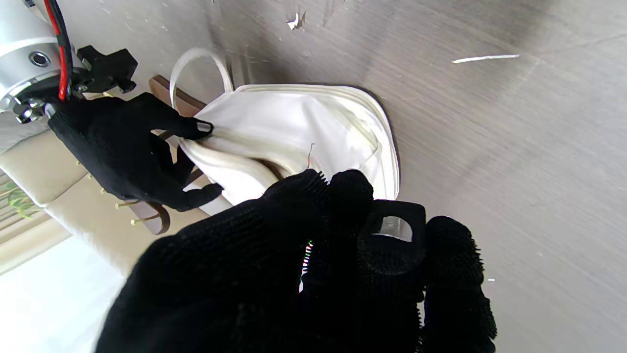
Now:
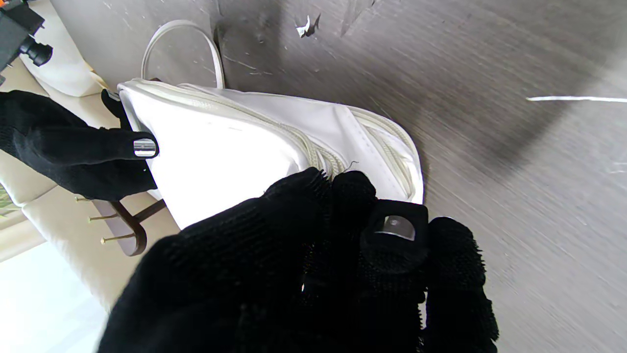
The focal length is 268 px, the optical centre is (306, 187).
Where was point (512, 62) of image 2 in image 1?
[440, 37]
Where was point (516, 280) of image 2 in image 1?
[469, 201]
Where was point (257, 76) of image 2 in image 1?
[256, 64]
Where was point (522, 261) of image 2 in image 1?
[470, 184]
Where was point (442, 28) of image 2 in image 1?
[393, 17]
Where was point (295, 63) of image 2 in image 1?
[288, 50]
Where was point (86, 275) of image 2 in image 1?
[114, 261]
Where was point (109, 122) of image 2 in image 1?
hidden
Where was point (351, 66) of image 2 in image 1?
[333, 50]
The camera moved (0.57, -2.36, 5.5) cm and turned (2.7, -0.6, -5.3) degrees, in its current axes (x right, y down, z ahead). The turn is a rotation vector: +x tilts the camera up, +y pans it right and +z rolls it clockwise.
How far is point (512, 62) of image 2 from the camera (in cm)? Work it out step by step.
Match in image 1: (440, 37)
Lens distortion: small
With the camera's turn undone = (440, 37) rotated by (-2.7, 0.6, 5.3) degrees = (453, 65)
Disparity in x = 453 - 512 = -59 px
Pixels from centre = 453 - 306 = 147 px
Depth = (focal length * move right - pixels from centre * move ahead) / disparity = (268 * 0.57 - 147 * 5.5) / (-59) = (152.76 - 808.5) / (-59) = -655.74 / (-59) = 11.1 cm
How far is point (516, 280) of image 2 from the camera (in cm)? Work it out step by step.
Match in image 1: (469, 201)
Lens distortion: small
With the camera's turn undone = (469, 201) rotated by (-2.7, 0.6, 5.3) degrees = (471, 229)
Disparity in y = 229 - 280 = -51 px
Pixels from centre = 229 - 187 = 42 px
Depth = (focal length * move down - pixels from centre * move ahead) / disparity = (268 * (-2.36) - 42 * 5.5) / (-51) = (-632.48 - 231) / (-51) = -863.48 / (-51) = 16.9 cm
